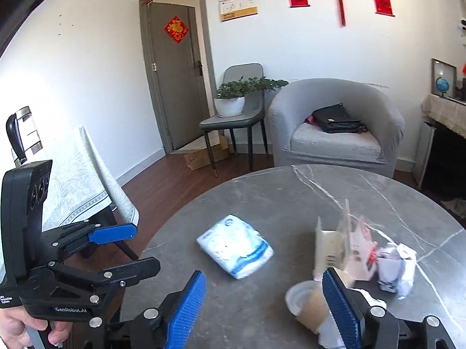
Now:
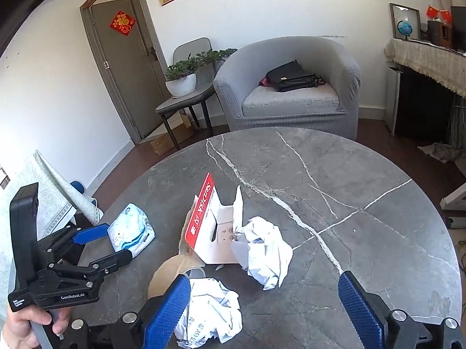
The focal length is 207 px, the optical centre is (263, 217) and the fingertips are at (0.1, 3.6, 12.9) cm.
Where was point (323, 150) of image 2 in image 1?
[402, 197]
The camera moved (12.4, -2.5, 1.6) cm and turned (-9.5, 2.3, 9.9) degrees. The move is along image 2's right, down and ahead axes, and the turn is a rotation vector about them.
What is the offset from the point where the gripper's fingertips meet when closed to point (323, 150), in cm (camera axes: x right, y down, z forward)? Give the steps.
In image 1: (402, 197)
Lens distortion: too large to triangulate
Depth ≈ 26.7 cm
Right of the camera ≈ 8.2 cm
Down from the camera ≈ -9.2 cm
Offset = (right, down, depth) - fingertips = (8.2, -9.2, 26.7) - (0.1, 3.6, 12.9) = (8.1, -12.8, 13.8) cm
If I closed now, would that point be between the fingertips? no
